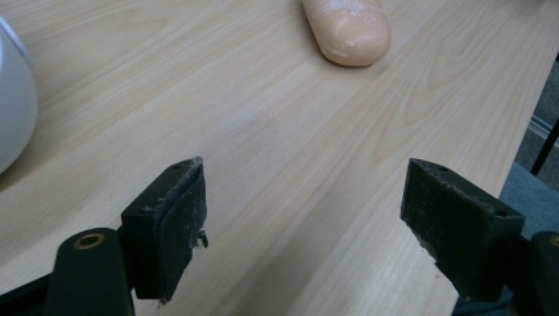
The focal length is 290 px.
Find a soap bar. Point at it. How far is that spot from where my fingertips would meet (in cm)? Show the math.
Where the fingertips would meet: at (305, 174), depth ≈ 11.2 cm
Soap bar: at (348, 23), depth ≈ 18.2 cm
Forward = object depth - fingertip depth = 18.2 - 11.2 = 7.0 cm
Right of the fingertips ≈ 3.5 cm
Down from the fingertips ≈ -9.3 cm
Total distance = √(forward² + right² + down²) = √(7.0² + 3.5² + (-9.3)²) = 12.2 cm
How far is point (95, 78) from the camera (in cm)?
16.1
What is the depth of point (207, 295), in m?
0.12
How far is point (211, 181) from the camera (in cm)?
14.5
